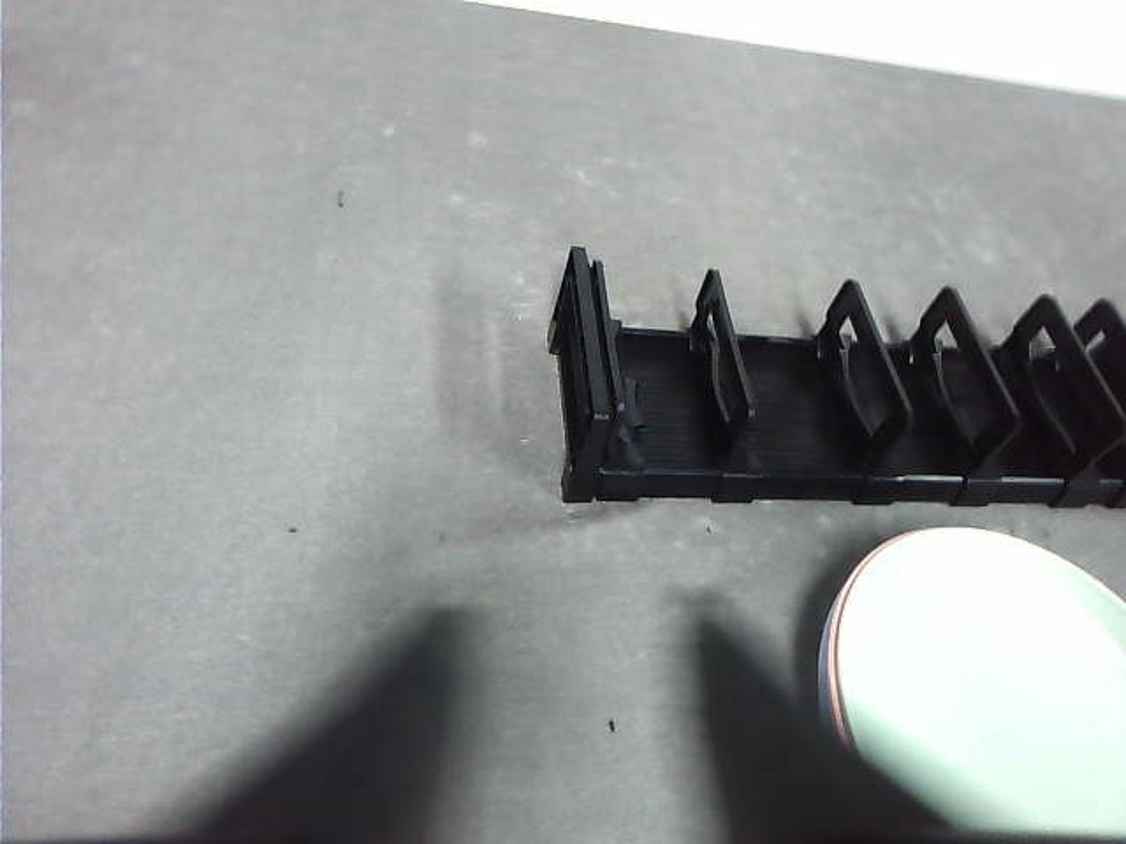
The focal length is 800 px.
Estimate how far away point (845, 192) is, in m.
0.649
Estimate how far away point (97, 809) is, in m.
0.312
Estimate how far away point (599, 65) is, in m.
0.692
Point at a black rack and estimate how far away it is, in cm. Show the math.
Position in the image: (706, 412)
Edge pixels: (836, 497), (838, 292)
Apparent size = √((838 - 836)² + (497 - 292)²) = 205 px
True size ≈ 12.2 cm
Depth = focal length · true size / apparent size = 800 · 12.2 / 205 = 47.6 cm
